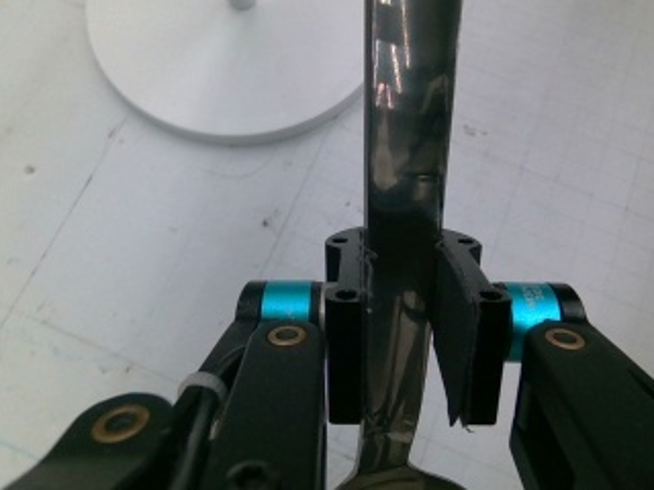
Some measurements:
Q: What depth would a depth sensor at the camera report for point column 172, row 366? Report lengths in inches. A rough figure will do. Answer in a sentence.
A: The z-distance from the camera to point column 172, row 366 is 10 inches.
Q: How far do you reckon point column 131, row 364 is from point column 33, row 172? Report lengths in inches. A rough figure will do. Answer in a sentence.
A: The 3D distance between point column 131, row 364 and point column 33, row 172 comes to 6 inches.
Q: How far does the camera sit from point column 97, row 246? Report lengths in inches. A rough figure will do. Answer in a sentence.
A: The scene depth at point column 97, row 246 is 11 inches.
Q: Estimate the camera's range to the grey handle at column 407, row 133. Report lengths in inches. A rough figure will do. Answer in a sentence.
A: The grey handle at column 407, row 133 lies at roughly 3 inches from the camera.
